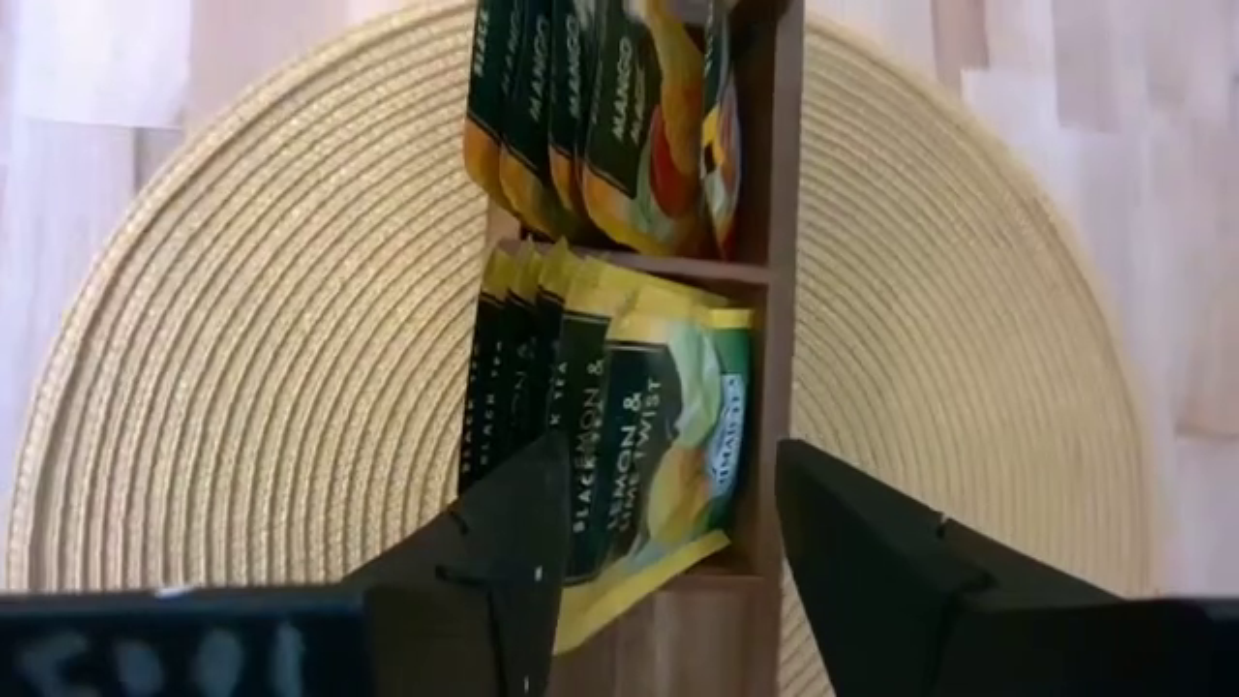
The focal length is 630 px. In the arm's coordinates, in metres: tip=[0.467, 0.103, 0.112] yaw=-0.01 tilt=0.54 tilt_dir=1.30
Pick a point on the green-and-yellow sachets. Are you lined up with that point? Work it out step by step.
Green-and-yellow sachets: at (630, 436)
Spot straight below the gripper: (661, 463)
Gap right in the image ≈ -0.007 m
Gap up in the image ≈ 0.005 m
Image right, in the arm's axes = (cos(yaw), sin(yaw)) = (cos(-0.01), sin(-0.01)) = (1.000, -0.010)
Image up, in the arm's axes = (-sin(yaw), cos(yaw)) = (0.010, 1.000)
Move = gap right × image right + gap up × image up = -0.007 × (1.000, -0.010) + 0.005 × (0.010, 1.000) = (-0.007, 0.005) m
New position = tip + move = (0.467, 0.103) + (-0.007, 0.005) = (0.460, 0.108) m
Distance to move = √((-0.007)² + 0.005²) = 0.009 m
Lined up (within 0.02 m)? 0.009 < 0.02, so yes
